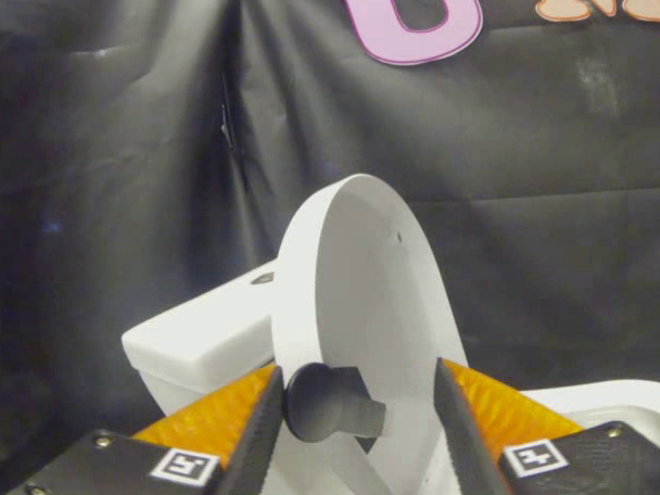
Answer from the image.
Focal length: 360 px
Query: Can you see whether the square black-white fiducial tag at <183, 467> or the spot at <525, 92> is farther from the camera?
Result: spot at <525, 92>
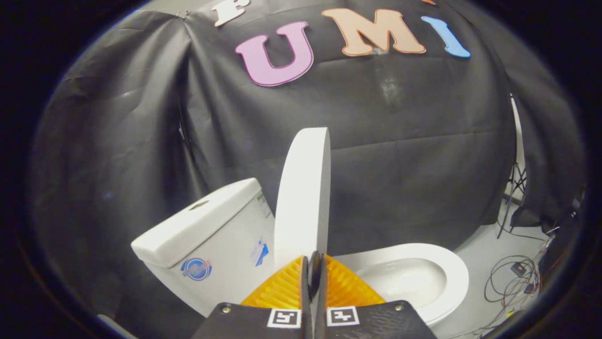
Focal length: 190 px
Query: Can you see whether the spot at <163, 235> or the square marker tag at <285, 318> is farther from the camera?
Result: spot at <163, 235>
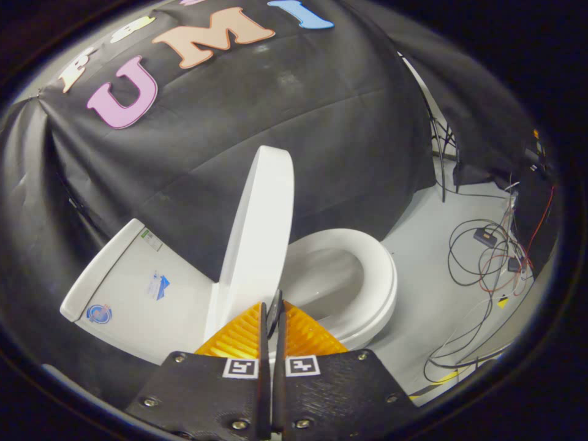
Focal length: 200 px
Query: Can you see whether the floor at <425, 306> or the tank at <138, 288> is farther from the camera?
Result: floor
